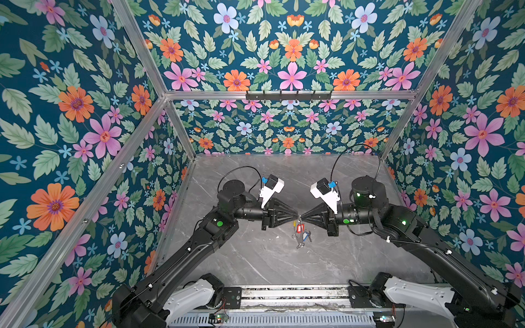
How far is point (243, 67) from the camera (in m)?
0.860
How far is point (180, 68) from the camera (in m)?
0.866
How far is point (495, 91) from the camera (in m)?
0.630
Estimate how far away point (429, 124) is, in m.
0.900
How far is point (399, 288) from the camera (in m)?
0.603
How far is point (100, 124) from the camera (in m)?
0.642
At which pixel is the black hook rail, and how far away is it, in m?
(280, 97), 0.935 m
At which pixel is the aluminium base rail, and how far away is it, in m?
(323, 298), 0.763 m
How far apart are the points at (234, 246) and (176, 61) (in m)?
0.831
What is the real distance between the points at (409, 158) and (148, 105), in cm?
127.5
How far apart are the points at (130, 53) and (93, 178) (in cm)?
49.2
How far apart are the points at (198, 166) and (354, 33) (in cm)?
99.9
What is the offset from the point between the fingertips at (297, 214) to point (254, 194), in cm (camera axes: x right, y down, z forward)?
-12.4, -6.2, -2.0
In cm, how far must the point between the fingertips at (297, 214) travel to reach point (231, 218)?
18.8
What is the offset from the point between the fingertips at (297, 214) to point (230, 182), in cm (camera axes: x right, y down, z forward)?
-18.2, -9.7, -5.3
